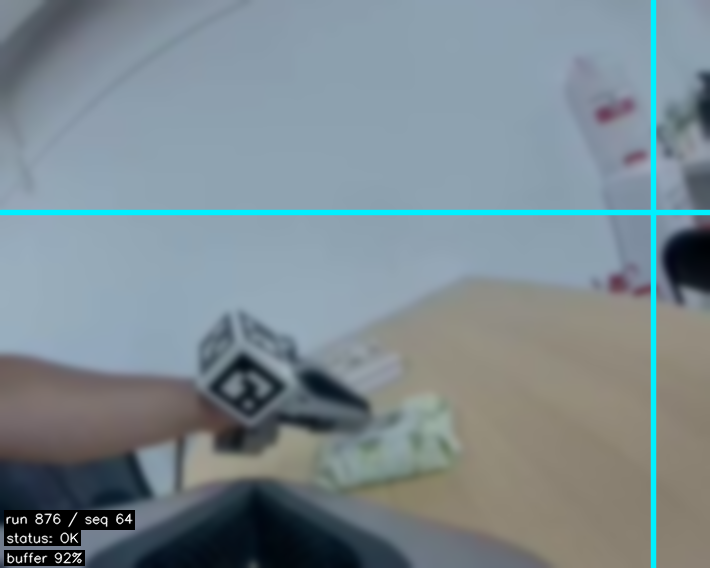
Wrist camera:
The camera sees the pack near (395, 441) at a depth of 0.311 m.
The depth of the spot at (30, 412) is 0.124 m.
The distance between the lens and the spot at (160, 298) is 0.923 m.
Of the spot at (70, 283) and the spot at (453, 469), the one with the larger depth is the spot at (70, 283).
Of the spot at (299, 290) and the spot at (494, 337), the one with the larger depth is the spot at (299, 290).
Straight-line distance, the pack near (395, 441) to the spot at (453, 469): 0.080 m.
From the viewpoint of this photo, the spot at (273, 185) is 0.991 m away.
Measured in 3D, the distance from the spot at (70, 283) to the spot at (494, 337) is 1.516 m.
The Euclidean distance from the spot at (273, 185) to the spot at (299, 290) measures 0.390 m.
